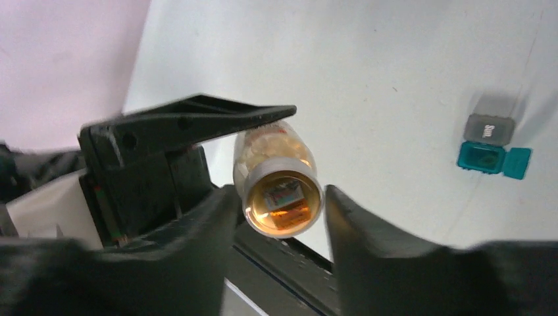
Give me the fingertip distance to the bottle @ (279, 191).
0.017 meters
